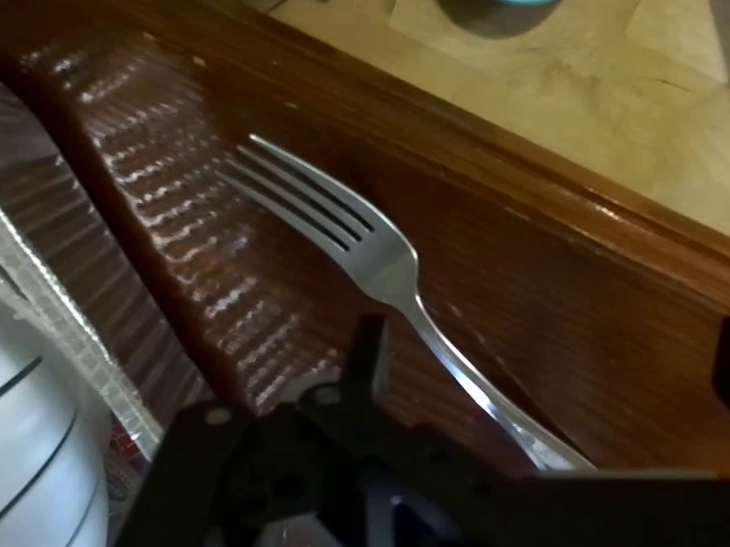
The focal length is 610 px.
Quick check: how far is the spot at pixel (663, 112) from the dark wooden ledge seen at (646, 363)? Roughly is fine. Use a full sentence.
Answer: Between the spot at pixel (663, 112) and the dark wooden ledge seen at (646, 363), the distance is 17 cm.
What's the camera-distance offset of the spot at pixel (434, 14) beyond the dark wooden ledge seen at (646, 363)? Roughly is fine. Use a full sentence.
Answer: The spot at pixel (434, 14) sits deeper in the scene than the dark wooden ledge seen at (646, 363), by 12 cm.
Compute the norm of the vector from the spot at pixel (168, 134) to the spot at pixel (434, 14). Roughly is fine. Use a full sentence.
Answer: The spot at pixel (168, 134) and the spot at pixel (434, 14) are 17 cm apart.
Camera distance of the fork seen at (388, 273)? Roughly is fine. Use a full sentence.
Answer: The estimated depth of the fork seen at (388, 273) from the camera is 22 cm.
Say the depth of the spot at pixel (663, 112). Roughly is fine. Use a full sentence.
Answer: The spot at pixel (663, 112) has a depth from the camera of 31 cm.
